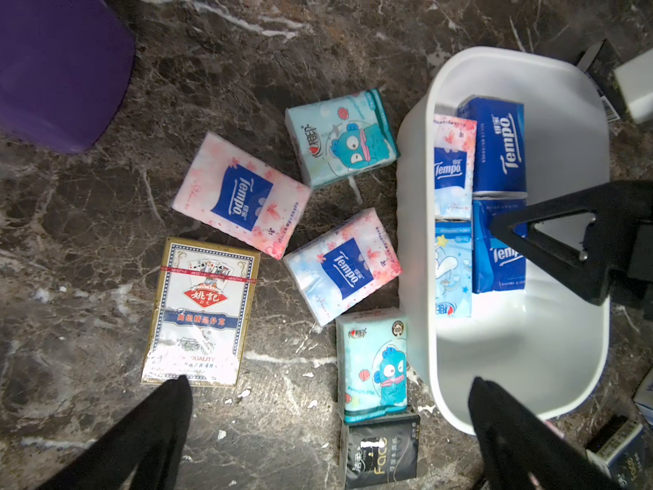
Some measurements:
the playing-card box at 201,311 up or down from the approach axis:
Down
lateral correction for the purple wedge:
Left
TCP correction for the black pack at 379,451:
34 millimetres to the right; 146 millimetres down
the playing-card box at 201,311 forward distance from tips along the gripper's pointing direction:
78 millimetres
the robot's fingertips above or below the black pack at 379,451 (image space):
Above
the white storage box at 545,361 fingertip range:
238 millimetres
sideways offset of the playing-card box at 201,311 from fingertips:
88 millimetres to the left
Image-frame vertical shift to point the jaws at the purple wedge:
Up
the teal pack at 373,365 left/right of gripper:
Right
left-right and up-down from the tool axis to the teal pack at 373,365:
27 millimetres to the right; 80 millimetres down
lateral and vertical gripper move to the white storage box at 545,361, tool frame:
183 millimetres to the right; 110 millimetres down
